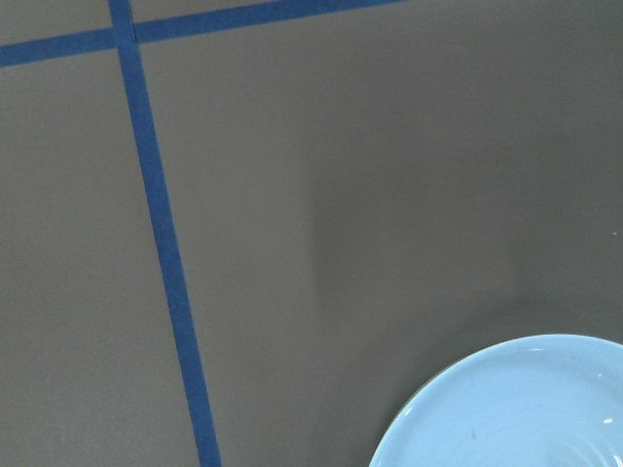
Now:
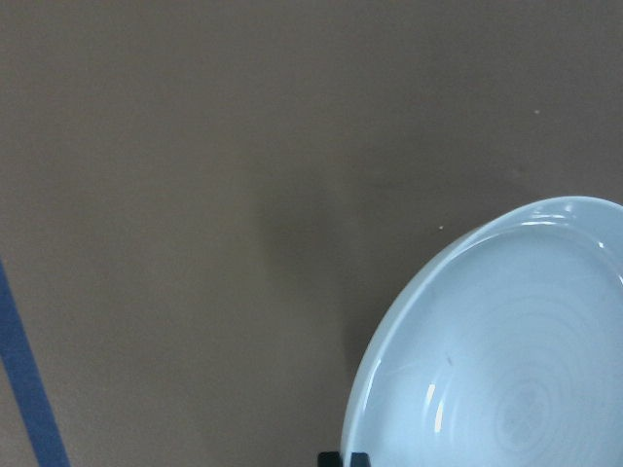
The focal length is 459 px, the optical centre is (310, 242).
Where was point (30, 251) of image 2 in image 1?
[216, 331]
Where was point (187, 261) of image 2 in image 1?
[322, 343]
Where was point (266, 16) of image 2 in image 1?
[389, 164]
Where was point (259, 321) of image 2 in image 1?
[374, 393]
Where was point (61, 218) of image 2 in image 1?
[238, 309]
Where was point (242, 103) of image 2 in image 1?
[369, 227]
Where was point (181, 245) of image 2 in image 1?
[319, 331]
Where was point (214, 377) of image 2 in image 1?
[338, 434]
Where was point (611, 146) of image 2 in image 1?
out of view
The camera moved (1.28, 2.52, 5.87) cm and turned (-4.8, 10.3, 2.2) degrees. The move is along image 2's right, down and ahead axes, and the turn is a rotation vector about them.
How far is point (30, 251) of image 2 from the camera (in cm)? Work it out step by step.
Match in image 1: (216, 331)
Lens distortion: small
Corrected for the turn = (216, 331) rotated by (4.8, -10.3, -2.2) degrees = (131, 301)
Disparity in x = 131 − 30 = 101 px
Pixels from centre = 131 − 310 = -179 px
Depth = (focal length × move right − pixels from centre × move ahead) ÷ disparity = (459 × 1.28 − (-179) × 5.87) ÷ 101 = (587.52 − (-1050.73)) ÷ 101 = 1638.25 ÷ 101 = 16.2 cm
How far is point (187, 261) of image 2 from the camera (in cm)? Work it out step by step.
Match in image 1: (322, 343)
Lens distortion: small
Corrected for the turn = (322, 343) rotated by (4.8, -10.3, -2.2) degrees = (242, 305)
Disparity in x = 242 − 187 = 55 px
Pixels from centre = 242 − 310 = -68 px
Depth = (focal length × move right − pixels from centre × move ahead) ÷ disparity = (459 × 1.28 − (-68) × 5.87) ÷ 55 = (587.52 − (-399.16)) ÷ 55 = 986.68 ÷ 55 = 17.9 cm
